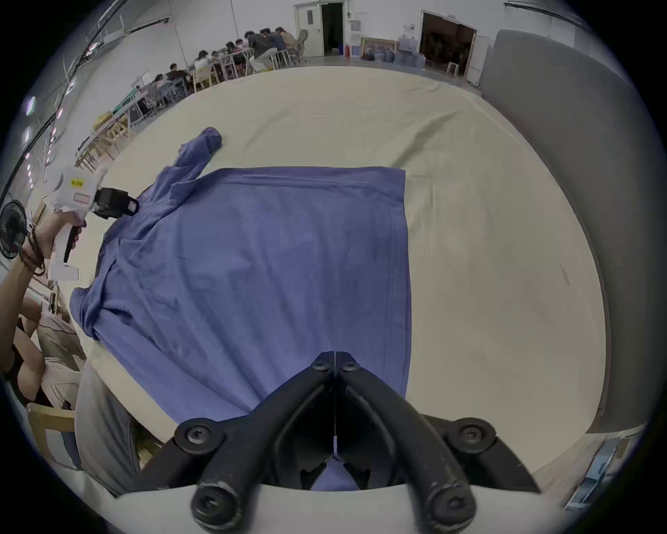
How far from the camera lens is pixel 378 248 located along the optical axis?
19.9 cm

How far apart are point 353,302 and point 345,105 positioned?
1.532 feet

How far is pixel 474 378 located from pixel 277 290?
0.213m

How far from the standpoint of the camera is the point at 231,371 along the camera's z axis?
0.151 metres

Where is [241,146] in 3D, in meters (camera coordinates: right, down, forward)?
(-0.177, -0.234, 0.310)

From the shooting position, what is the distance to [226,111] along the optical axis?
43.2 centimetres

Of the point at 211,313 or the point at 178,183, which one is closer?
the point at 211,313

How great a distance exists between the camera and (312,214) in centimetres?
21.9

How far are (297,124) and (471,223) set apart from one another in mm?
366

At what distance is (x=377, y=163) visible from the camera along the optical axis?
10.41 inches

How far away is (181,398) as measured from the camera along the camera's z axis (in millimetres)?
134

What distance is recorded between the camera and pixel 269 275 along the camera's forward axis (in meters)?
0.191

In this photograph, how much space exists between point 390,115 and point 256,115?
12.94 inches

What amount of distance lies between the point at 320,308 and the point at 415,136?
14.24 inches

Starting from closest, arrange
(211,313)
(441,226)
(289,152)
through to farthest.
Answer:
(211,313), (441,226), (289,152)

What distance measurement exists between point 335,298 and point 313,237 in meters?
0.069

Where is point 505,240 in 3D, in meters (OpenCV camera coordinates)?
(0.238, -0.037, 0.203)

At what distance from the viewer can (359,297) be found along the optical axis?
0.180m

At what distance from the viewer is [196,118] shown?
0.452 metres

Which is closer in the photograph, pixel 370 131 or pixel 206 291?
pixel 206 291

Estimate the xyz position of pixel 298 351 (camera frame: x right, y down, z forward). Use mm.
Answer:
(-30, 73, 160)

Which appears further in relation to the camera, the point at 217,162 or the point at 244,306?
the point at 217,162

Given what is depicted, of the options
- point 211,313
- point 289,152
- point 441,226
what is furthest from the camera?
point 289,152
